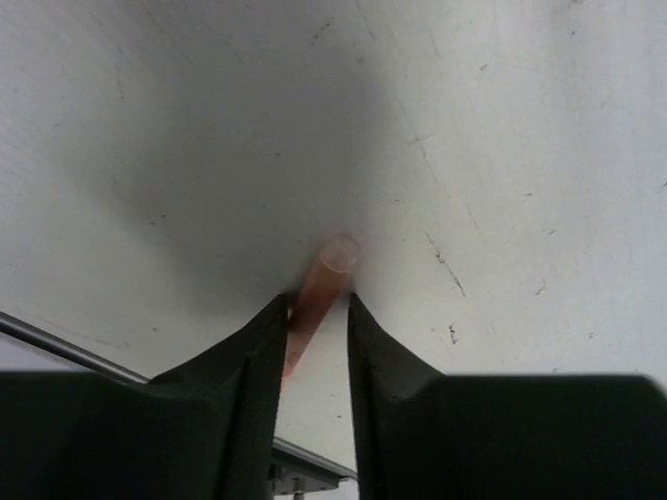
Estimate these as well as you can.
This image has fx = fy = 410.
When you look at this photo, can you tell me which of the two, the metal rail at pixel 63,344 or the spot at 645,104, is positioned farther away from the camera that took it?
the metal rail at pixel 63,344
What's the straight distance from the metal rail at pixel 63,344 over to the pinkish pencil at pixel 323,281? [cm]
about 12 cm
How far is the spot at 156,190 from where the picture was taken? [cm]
about 11 cm
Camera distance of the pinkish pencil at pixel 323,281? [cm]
about 13 cm
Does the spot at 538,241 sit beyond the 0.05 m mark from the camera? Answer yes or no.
yes
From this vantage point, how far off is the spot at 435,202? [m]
about 0.11 m
